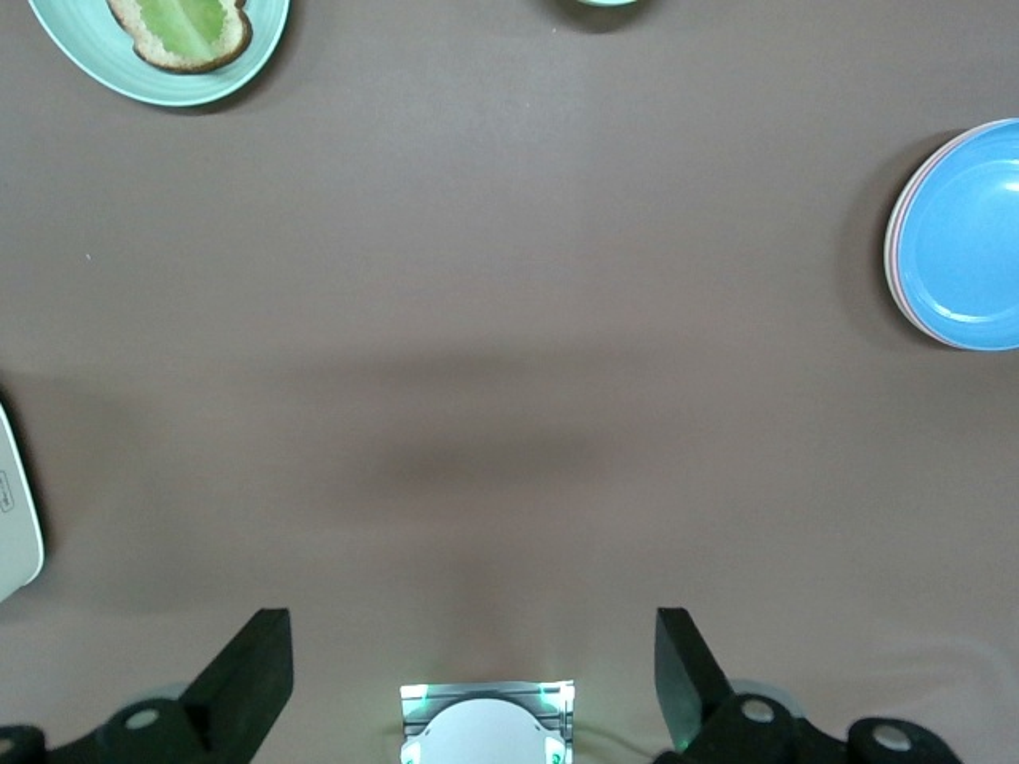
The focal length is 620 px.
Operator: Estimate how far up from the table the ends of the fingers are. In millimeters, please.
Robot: I'd estimate 426 millimetres.
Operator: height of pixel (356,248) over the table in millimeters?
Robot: It's 0 millimetres up.
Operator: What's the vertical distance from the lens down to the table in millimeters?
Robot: The camera is at 566 millimetres.
